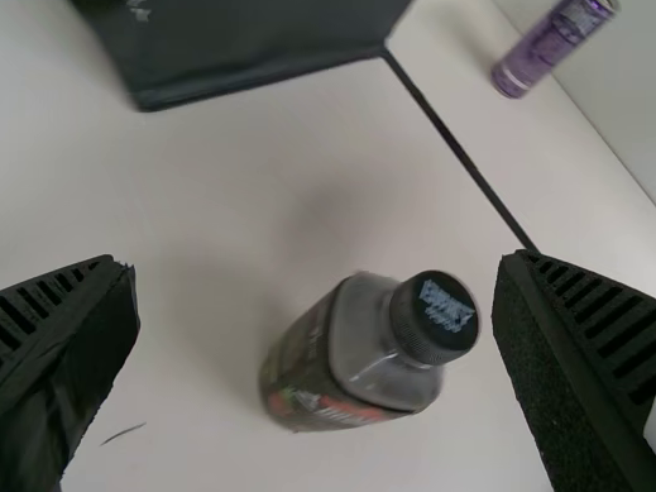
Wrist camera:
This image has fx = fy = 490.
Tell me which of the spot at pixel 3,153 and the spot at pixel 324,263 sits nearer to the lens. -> The spot at pixel 3,153.
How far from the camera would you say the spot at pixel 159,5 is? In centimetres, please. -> 31.6 centimetres.
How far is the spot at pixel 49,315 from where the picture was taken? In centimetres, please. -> 9.2 centimetres.
